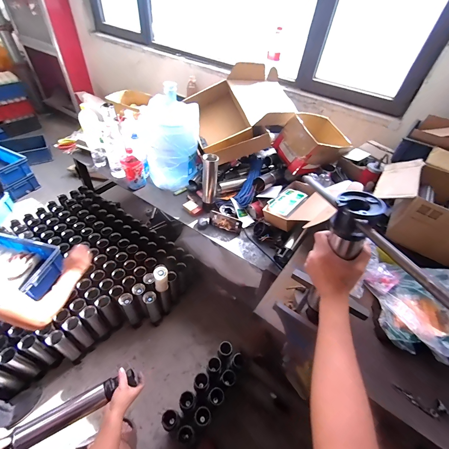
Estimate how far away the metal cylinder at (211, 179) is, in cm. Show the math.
Edges: (210, 153), (209, 205)
Real size ≈ 24.2 cm
Size in pixels = √((210 - 209)² + (205 - 153)²) = 52 px
Focal length ≈ 240 px
Distance = focal length × real size / size in pixels = 240 × 24.2 / 52 = 111.7 cm
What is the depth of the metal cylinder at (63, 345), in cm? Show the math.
Edges: (48, 333), (81, 357)
Real size ≈ 19.6 cm
Size in pixels = √((81 - 48)² + (357 - 333)²) = 41 px
Distance = focal length × real size / size in pixels = 240 × 19.6 / 41 = 114.7 cm
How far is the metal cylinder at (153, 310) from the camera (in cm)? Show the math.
Edges: (147, 291), (158, 324)
Real size ≈ 19.0 cm
Size in pixels = √((158 - 147)² + (324 - 291)²) = 35 px
Distance = focal length × real size / size in pixels = 240 × 19.0 / 35 = 130.3 cm
